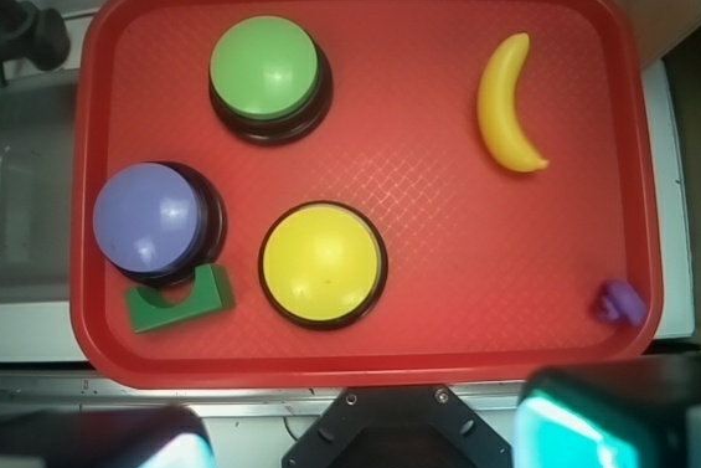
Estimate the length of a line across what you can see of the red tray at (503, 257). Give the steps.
Actual size: about 39.2 cm
Opposite edges: (75, 184), (652, 179)
Apparent size = sqrt((652 - 75)^2 + (184 - 179)^2) = 577 px
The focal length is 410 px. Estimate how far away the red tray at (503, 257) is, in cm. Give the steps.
Depth = focal length * actual size / apparent size = 410 * 39.2 / 577 = 27.9 cm
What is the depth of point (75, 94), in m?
0.29
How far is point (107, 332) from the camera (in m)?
0.27
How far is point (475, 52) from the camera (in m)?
0.29
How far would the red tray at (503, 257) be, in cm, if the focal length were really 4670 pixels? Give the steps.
Depth = focal length * actual size / apparent size = 4670 * 39.2 / 577 = 317.3 cm
